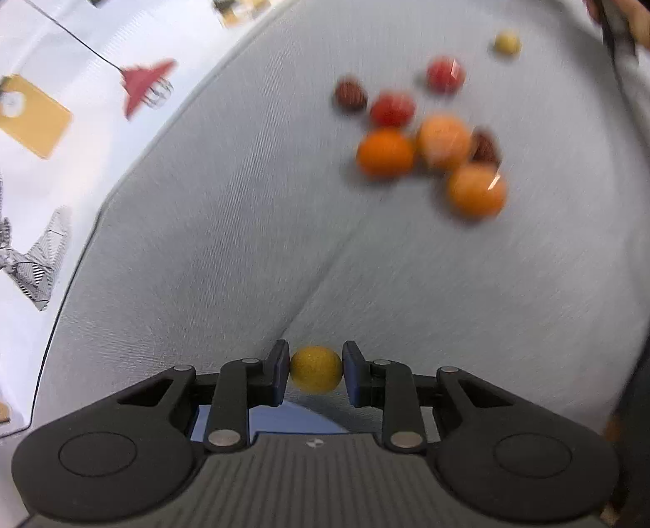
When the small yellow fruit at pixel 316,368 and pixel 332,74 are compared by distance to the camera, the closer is the small yellow fruit at pixel 316,368.
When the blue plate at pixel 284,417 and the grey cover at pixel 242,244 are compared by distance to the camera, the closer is the blue plate.
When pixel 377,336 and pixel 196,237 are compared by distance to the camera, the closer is pixel 377,336.
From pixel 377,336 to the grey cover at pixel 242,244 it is 4.3 inches.
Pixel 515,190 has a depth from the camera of 7.4 inches.
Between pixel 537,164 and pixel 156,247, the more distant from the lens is pixel 156,247.
